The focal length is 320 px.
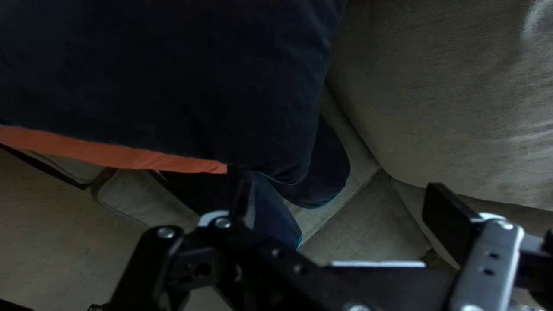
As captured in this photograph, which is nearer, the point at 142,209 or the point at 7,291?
the point at 142,209

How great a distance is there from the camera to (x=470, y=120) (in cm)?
52.1

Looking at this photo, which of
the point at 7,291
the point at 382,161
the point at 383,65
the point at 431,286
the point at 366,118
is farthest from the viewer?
the point at 7,291

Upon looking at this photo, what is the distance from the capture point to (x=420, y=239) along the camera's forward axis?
122.9 cm

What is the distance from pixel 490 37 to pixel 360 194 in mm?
651

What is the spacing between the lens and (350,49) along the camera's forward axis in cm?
56.8

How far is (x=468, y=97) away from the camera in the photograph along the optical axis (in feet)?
1.613

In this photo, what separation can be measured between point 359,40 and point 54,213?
116.2 centimetres

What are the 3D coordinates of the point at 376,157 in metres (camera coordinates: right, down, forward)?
(0.270, 0.003, 0.870)

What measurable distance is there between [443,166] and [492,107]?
0.633ft

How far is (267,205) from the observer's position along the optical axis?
2.287 ft

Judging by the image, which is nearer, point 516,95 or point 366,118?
point 516,95

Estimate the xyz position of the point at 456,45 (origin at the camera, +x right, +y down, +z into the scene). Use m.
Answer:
(0.250, -0.157, 0.446)

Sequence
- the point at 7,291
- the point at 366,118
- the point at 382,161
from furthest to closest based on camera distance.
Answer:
the point at 7,291, the point at 382,161, the point at 366,118

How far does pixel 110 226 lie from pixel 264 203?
2.729 feet

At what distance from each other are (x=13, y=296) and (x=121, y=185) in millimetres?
954

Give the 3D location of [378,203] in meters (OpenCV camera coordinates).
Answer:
(0.330, 0.155, 1.050)

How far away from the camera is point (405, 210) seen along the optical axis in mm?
1118

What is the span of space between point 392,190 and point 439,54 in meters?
0.653

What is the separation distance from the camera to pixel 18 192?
1.042m

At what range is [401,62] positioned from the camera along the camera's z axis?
51.5 cm

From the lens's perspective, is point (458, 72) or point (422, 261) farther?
point (422, 261)

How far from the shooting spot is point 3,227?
1076mm
